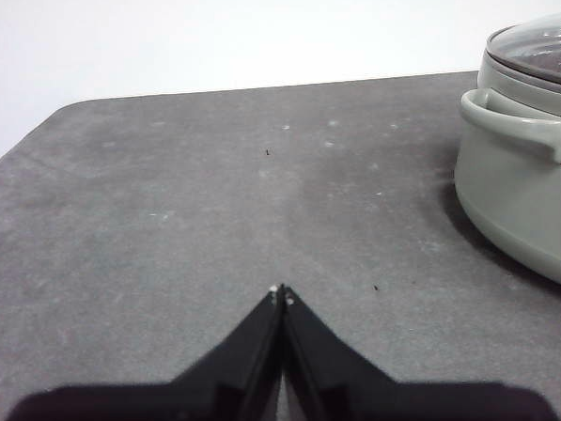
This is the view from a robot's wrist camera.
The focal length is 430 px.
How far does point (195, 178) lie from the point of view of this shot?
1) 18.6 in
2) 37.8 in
1
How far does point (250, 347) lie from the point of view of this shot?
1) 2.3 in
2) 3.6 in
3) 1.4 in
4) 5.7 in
2
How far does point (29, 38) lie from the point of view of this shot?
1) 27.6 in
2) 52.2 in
1
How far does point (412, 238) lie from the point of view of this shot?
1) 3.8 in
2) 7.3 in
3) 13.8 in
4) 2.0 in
3
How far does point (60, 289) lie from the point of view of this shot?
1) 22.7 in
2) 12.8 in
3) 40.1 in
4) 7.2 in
2
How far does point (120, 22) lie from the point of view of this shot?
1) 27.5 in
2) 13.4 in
1
